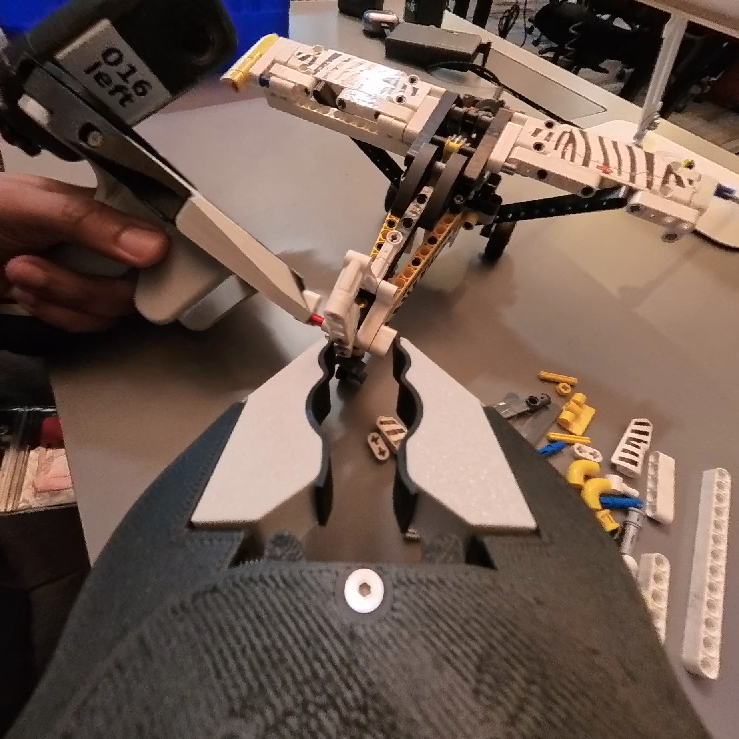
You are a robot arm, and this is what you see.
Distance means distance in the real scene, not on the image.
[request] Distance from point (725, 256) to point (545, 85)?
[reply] 14.7 inches
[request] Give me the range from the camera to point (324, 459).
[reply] 3.0 inches
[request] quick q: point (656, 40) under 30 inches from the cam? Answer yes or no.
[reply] no
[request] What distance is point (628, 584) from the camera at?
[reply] 2.2 inches
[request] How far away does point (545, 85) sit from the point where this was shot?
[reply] 19.0 inches
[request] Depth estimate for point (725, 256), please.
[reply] 11.9 inches
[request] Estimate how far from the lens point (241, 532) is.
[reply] 2.4 inches
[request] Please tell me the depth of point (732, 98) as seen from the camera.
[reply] 99.6 inches
